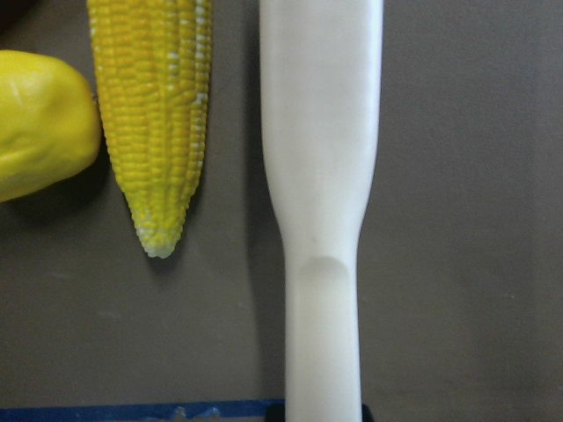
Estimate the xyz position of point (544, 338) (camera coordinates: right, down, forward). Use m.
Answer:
(0.140, 0.069, 0.217)

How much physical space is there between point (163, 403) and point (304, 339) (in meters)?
0.143

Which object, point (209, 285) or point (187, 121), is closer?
point (187, 121)

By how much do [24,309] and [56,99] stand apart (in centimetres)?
12.6

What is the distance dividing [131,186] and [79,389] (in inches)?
5.25

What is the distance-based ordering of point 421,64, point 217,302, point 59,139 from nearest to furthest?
point 59,139, point 421,64, point 217,302

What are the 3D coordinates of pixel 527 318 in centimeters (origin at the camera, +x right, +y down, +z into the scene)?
(13.0, 5.8, 21.6)

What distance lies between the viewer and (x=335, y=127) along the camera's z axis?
130 millimetres

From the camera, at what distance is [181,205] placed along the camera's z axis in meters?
0.192

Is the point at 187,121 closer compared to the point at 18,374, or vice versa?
the point at 187,121

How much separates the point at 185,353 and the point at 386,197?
13.9 cm

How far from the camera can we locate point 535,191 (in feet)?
0.679

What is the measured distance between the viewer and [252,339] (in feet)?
0.733

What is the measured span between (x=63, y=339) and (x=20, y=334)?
25mm

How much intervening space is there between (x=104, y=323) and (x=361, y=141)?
177 millimetres

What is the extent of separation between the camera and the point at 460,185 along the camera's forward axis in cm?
20.8

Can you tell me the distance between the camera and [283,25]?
12.9cm

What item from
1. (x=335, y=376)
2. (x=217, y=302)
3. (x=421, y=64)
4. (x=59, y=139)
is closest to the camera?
(x=335, y=376)

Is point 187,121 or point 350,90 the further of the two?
point 187,121

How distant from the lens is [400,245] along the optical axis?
213mm

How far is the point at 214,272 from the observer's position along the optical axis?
21.9 centimetres

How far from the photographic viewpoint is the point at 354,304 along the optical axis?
0.133 m

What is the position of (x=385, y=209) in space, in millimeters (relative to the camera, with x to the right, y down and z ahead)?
(54, 0, 211)
